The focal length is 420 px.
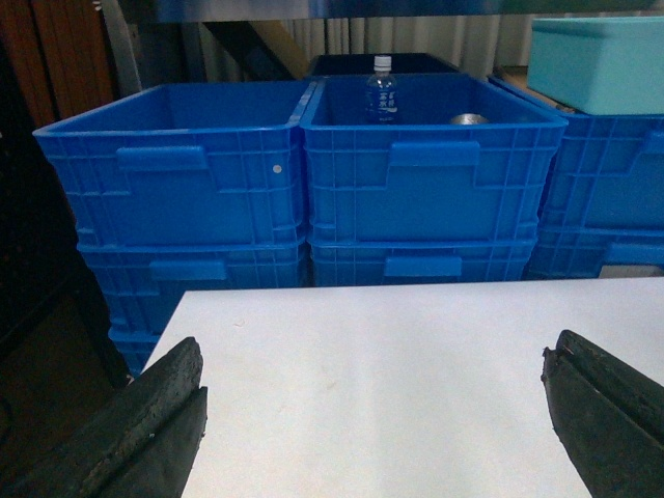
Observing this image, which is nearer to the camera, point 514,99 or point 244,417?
point 244,417

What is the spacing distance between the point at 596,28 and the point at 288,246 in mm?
448

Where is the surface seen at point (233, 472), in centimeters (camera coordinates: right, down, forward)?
(-8.8, 17.8, 34.4)

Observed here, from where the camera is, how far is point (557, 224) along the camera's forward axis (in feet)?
1.94

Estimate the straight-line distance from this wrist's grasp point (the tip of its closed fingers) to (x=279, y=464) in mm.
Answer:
298

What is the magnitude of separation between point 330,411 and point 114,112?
54.0cm

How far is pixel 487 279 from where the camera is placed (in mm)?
594

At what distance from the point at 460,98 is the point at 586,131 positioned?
0.39 m

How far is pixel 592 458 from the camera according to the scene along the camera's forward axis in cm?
8.5

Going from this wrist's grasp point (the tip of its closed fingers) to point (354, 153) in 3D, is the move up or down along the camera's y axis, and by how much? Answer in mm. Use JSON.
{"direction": "up", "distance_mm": 146}

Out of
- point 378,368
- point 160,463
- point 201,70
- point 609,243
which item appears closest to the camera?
point 160,463

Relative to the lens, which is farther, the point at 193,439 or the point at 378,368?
the point at 378,368

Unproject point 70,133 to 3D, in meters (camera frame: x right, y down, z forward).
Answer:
(-0.315, -0.144, 0.489)

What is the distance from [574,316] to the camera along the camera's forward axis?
0.51 m

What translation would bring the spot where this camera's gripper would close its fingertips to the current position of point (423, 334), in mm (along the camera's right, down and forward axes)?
(88, 68, 389)

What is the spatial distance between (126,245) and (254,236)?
0.576ft

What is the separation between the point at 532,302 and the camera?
21.05 inches

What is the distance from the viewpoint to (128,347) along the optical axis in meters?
0.66

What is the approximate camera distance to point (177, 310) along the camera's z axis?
53.4 cm

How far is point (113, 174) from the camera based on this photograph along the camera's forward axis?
511 mm

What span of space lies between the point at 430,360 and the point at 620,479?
386 millimetres

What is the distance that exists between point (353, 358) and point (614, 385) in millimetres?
390

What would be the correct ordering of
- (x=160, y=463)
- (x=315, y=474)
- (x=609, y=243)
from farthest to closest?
(x=609, y=243)
(x=315, y=474)
(x=160, y=463)

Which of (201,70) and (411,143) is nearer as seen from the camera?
(411,143)

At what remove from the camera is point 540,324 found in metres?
0.50

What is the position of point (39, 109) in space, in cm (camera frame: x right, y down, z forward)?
(-59.2, -29.1, 82.7)

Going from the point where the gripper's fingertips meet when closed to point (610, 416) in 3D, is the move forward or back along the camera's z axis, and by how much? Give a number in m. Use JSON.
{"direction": "back", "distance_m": 0.023}
